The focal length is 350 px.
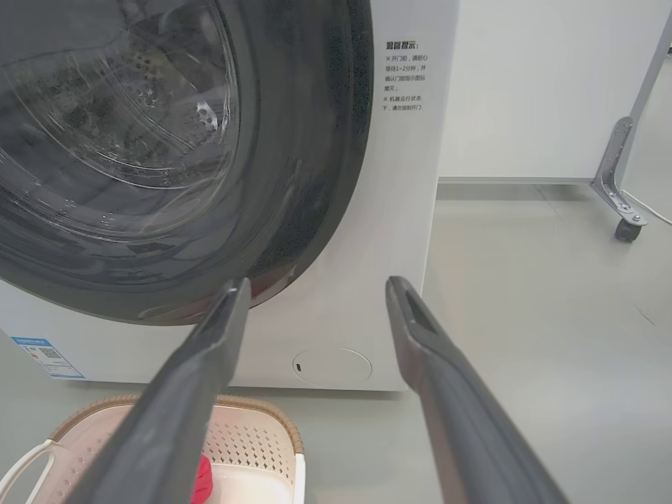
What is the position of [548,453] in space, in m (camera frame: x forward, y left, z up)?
(0.443, -0.286, -0.271)

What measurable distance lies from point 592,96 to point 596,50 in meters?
0.098

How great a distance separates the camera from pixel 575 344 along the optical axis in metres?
0.586

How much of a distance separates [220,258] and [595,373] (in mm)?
595

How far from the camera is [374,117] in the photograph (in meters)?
0.282

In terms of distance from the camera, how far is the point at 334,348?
45.2 centimetres

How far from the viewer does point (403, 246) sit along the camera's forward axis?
0.357 m

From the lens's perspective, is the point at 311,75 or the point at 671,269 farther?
the point at 671,269

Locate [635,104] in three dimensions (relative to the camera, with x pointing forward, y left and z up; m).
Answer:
(0.802, -0.682, 0.336)

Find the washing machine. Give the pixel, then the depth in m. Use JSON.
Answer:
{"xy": [398, 209], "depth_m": 0.332}

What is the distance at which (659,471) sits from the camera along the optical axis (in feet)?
1.351

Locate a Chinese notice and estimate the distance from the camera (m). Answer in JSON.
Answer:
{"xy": [402, 78], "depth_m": 0.267}

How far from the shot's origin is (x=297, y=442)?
335mm

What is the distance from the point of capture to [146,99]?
32.5cm

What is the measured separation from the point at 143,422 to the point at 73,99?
1.262 ft

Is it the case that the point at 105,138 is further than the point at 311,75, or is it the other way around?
the point at 105,138

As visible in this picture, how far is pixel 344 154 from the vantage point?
274 millimetres

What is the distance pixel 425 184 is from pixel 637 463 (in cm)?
47.3

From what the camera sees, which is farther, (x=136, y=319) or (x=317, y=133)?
(x=136, y=319)
